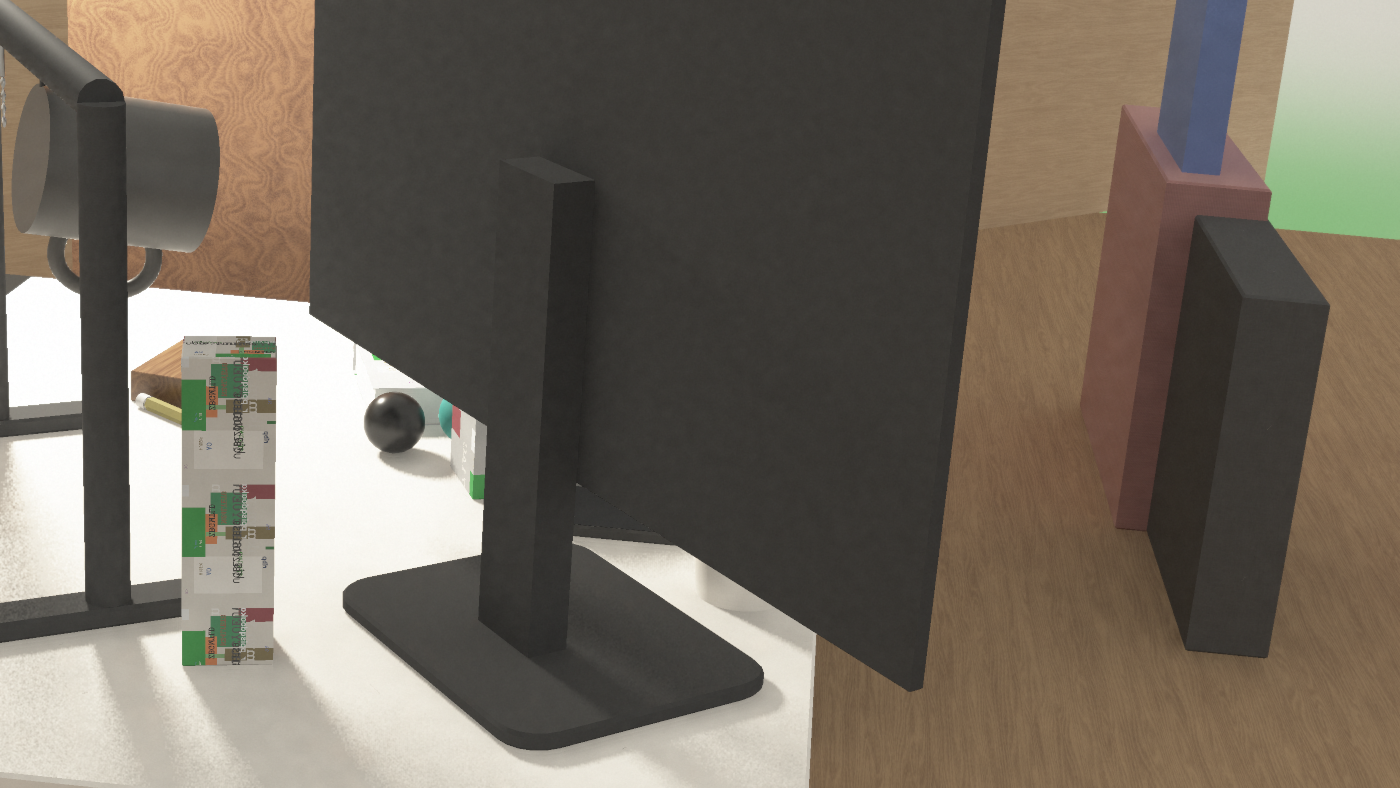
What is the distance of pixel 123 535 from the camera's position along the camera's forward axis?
121.1 cm

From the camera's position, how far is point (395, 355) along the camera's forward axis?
1.344 m

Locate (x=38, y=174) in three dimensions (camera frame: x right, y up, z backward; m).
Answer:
(-0.380, 0.126, -1.246)

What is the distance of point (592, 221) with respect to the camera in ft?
3.740

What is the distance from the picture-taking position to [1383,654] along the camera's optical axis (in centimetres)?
332.9

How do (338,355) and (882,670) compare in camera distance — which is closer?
(882,670)

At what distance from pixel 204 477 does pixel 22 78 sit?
298.9 centimetres

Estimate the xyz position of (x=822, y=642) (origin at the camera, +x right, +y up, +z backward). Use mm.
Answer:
(182, -368, -3218)

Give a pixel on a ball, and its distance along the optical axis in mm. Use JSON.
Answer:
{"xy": [394, 422], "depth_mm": 1487}

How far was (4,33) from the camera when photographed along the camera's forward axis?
1277 mm

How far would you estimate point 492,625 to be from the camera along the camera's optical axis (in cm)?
123.2

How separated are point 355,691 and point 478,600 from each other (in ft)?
0.393

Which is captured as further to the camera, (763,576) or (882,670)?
(763,576)

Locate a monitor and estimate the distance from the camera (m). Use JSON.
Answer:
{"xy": [659, 319], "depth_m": 1.101}

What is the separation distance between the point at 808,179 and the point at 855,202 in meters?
0.034

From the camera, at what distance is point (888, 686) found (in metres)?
3.096

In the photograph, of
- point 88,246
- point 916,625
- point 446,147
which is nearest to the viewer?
point 916,625

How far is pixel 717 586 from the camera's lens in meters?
1.305

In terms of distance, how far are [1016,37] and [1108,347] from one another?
1718 millimetres
